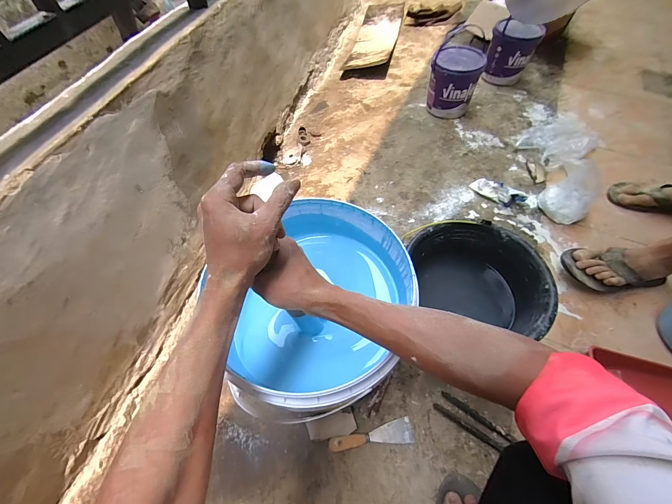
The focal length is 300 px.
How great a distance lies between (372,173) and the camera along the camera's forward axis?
1.056m

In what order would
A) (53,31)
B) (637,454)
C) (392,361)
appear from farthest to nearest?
1. (53,31)
2. (392,361)
3. (637,454)

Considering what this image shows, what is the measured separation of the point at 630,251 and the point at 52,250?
4.046 ft

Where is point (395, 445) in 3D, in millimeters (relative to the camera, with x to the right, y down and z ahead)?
(123, 396, 619)

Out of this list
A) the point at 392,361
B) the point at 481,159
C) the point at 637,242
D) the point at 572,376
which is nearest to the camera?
the point at 572,376

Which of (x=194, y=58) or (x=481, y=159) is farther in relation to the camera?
(x=481, y=159)

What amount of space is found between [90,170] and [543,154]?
4.125ft

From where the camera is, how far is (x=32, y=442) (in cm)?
49.5

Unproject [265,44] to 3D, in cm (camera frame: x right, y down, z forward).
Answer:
(-22.1, -64.8, 94.4)

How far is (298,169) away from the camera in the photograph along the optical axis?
1099 millimetres

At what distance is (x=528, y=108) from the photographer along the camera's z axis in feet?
3.983

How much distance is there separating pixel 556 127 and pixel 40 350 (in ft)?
5.155

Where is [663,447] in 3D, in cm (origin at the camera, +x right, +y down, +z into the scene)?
(20.2, 12.0, 18.6)

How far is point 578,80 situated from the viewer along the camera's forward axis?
1254mm

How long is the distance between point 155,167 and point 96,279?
0.247m

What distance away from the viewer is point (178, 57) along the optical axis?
63.1 cm

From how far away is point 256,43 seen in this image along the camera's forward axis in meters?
0.892

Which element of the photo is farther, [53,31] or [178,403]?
[53,31]

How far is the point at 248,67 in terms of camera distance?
34.43 inches

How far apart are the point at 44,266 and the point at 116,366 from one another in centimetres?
27.9

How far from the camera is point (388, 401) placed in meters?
0.664

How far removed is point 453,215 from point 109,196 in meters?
0.870

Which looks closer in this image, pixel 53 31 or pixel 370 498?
pixel 53 31
